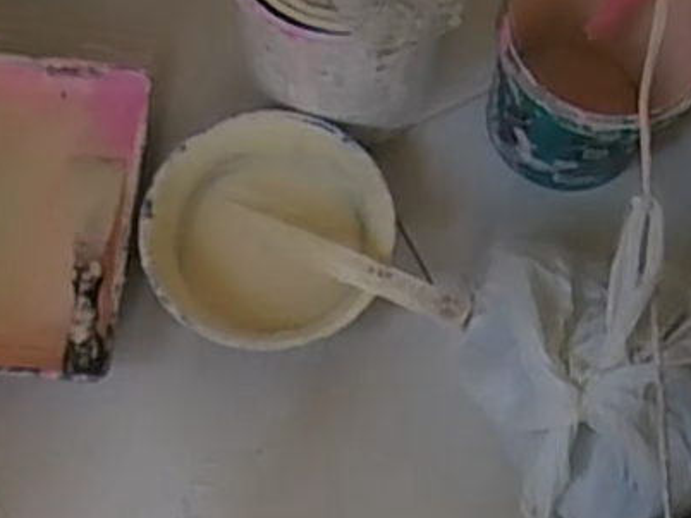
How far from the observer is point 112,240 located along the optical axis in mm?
827

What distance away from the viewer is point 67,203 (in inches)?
33.98

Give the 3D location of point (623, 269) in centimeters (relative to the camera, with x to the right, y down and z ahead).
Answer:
(19.9, 0.7, 69.6)

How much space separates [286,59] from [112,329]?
256 millimetres

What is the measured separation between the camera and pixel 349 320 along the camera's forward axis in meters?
0.776

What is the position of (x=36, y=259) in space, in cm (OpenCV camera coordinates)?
(-26.6, 0.0, 85.6)

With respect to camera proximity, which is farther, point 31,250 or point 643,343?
point 31,250

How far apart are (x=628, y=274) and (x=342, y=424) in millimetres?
264

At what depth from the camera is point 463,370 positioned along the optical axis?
0.779m

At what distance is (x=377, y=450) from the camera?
2.622ft

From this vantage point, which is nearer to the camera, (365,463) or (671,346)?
(671,346)

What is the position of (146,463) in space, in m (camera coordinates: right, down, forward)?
(-0.160, 0.165, 0.806)

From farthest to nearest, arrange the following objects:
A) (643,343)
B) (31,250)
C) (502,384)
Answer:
(31,250), (502,384), (643,343)

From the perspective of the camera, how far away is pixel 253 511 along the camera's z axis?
80.7 cm

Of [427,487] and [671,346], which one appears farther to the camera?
[427,487]

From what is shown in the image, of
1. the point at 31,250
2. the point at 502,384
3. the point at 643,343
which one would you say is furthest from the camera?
the point at 31,250

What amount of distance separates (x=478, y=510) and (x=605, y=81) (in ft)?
1.310

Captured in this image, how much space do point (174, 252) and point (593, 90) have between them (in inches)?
16.15

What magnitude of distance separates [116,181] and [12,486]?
0.872 ft

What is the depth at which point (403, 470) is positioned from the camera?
791mm

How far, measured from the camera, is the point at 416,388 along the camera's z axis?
0.793 meters

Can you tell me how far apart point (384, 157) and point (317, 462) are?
27.6cm

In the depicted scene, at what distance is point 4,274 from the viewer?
0.855 m
